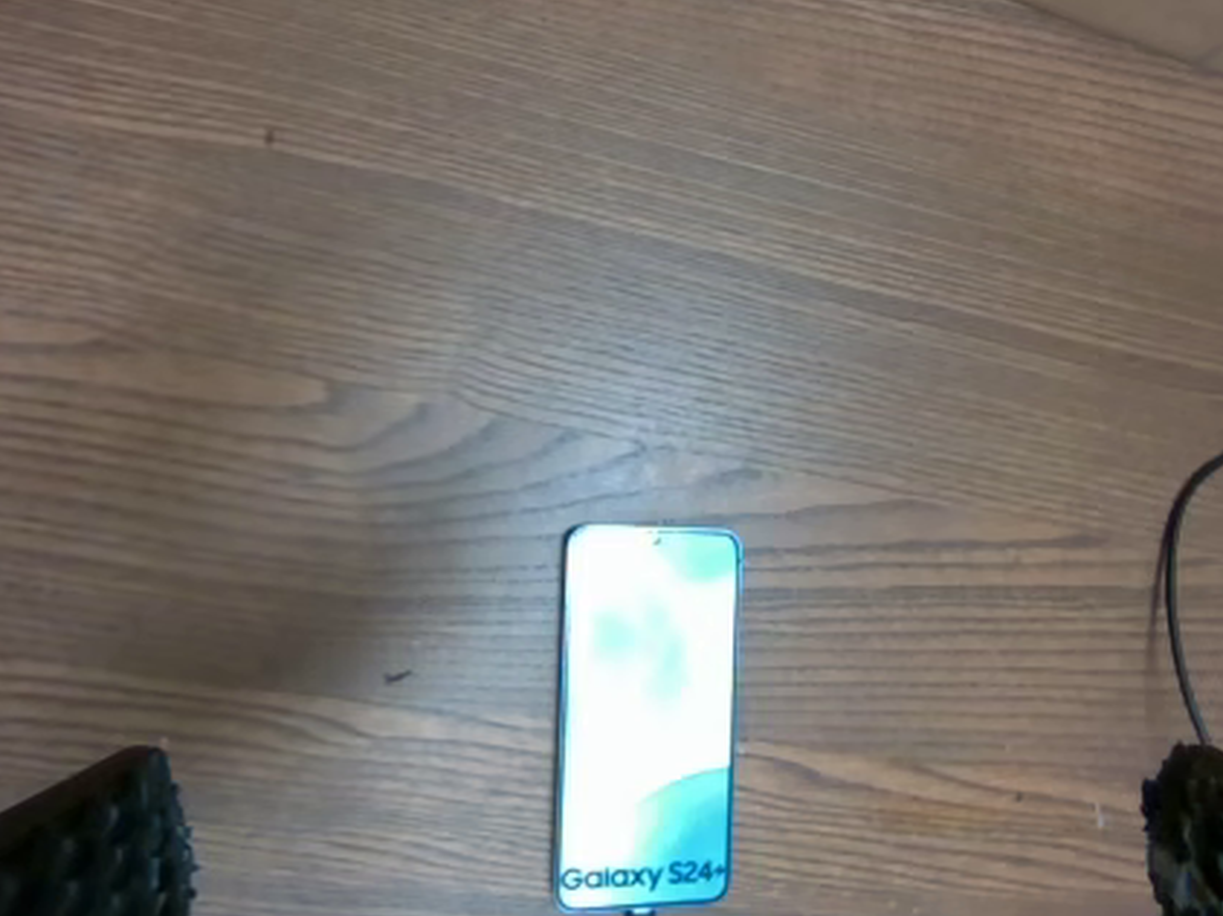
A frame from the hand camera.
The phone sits 39.2cm from the camera.
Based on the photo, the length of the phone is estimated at 15.6cm.
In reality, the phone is 7.4cm wide.
